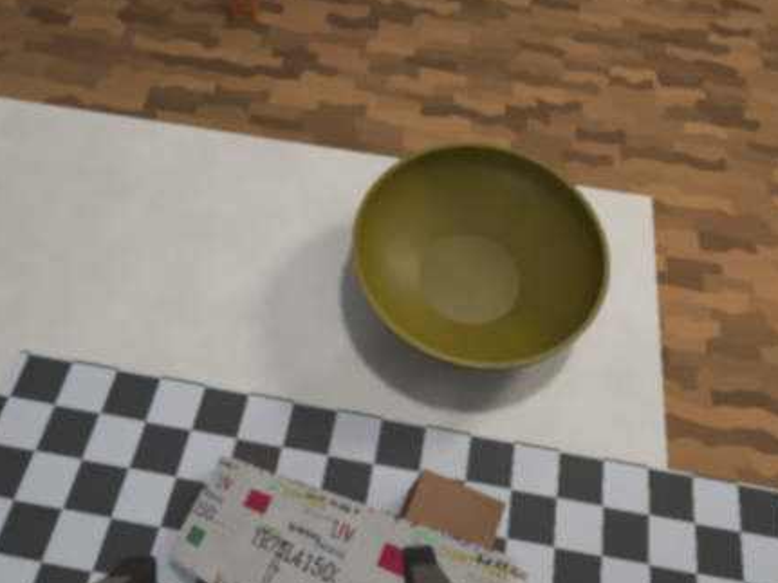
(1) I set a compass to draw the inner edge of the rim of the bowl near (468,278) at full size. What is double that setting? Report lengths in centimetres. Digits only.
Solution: 18.4
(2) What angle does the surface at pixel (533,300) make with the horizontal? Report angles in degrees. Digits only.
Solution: 26
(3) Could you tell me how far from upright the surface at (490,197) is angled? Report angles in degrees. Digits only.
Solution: 55
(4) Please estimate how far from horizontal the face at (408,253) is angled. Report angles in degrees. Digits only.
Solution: 26
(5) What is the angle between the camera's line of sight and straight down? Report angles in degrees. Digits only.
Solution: 27
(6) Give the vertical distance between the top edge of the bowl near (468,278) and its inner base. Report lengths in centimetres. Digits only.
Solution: 5.0
